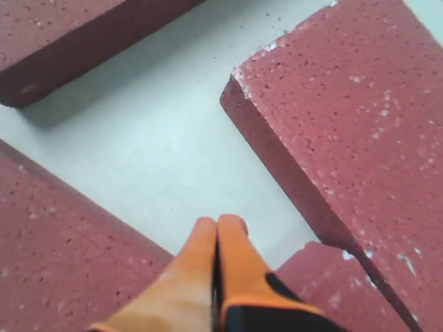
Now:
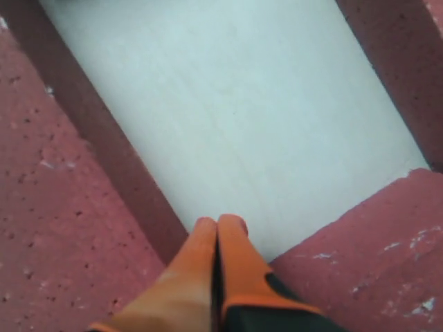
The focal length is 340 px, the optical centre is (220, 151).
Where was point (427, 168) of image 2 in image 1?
[317, 240]
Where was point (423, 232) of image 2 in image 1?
[306, 286]
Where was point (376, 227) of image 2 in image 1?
hidden
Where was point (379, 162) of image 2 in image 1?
[283, 239]
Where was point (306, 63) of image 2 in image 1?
[223, 170]
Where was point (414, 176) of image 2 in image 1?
[308, 247]
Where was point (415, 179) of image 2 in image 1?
[309, 249]
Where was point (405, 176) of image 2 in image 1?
[303, 247]
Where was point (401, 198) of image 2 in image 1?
[298, 265]
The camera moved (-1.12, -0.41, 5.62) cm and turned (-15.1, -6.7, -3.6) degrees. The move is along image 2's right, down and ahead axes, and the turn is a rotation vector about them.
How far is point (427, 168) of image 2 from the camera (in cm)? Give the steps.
In image 1: (317, 240)
Lens distortion: small
Corrected for the turn = (317, 240) rotated by (15.1, 6.7, 3.6) degrees = (354, 157)
Parallax in x = 354 - 427 = -73 px
Pixels from centre = 354 - 220 = 134 px
Depth = (focal length · move right - pixels from centre · move ahead) / parallax = (340 · (-1.12) - 134 · 5.62) / (-73) = (-380.8 - 753.08) / (-73) = -1133.88 / (-73) = 15.5 cm
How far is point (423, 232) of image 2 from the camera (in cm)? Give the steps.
In image 1: (306, 286)
Lens distortion: small
Corrected for the turn = (306, 286) rotated by (15.1, 6.7, 3.6) degrees = (337, 199)
Parallax in x = 337 - 423 = -86 px
Pixels from centre = 337 - 220 = 117 px
Depth = (focal length · move right - pixels from centre · move ahead) / parallax = (340 · (-1.12) - 117 · 5.62) / (-86) = (-380.8 - 657.54) / (-86) = -1038.34 / (-86) = 12.1 cm
